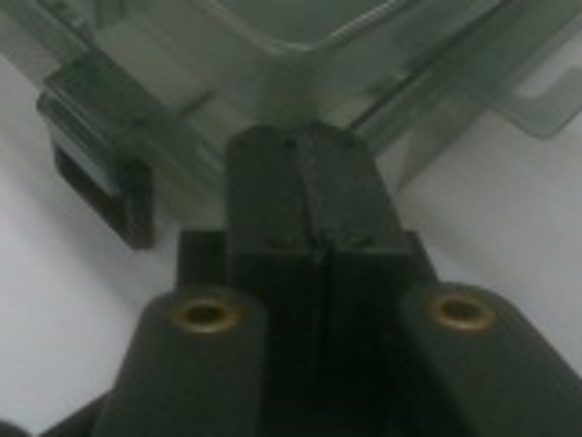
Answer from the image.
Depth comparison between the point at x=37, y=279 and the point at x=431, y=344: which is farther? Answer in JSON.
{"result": "point at x=37, y=279"}

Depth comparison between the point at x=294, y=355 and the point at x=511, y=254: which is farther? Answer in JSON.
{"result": "point at x=511, y=254"}

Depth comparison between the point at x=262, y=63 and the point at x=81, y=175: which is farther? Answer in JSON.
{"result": "point at x=81, y=175"}

